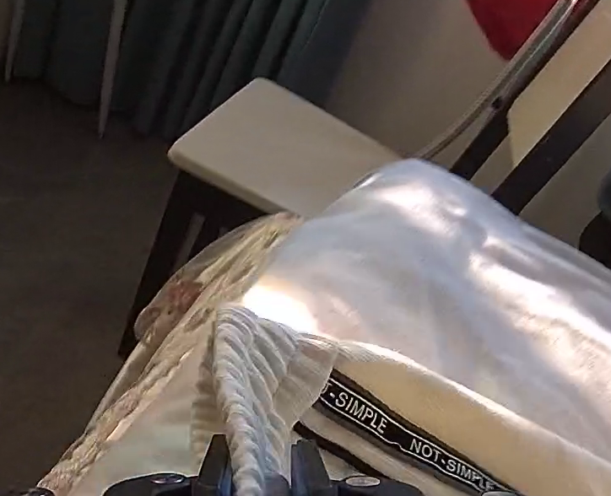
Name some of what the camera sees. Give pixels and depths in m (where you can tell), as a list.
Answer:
- floral bedsheet (158, 356)
- ribbed hem (259, 373)
- white bench (276, 137): 0.959 m
- cream garment (478, 305): 0.347 m

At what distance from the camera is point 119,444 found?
228 mm

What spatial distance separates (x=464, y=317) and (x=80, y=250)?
3.340 feet

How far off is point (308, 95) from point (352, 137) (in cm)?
43.8

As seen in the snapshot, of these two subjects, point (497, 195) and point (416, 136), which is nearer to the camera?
point (497, 195)

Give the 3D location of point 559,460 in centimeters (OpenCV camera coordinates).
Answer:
(10.4, 8.3, 22.9)

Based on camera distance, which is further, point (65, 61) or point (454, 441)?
point (65, 61)

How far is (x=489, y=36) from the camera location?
1.170 m

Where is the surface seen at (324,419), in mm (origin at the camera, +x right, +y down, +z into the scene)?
(7, 64, 228)

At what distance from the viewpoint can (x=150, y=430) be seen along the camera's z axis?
0.231 m

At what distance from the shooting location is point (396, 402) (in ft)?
0.773

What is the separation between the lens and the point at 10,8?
1450mm

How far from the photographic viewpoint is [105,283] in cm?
115.8

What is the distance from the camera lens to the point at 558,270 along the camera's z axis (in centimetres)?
42.8

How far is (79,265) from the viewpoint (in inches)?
45.95

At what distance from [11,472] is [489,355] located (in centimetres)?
75.3

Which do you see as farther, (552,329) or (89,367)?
(89,367)

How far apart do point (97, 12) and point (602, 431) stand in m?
1.492
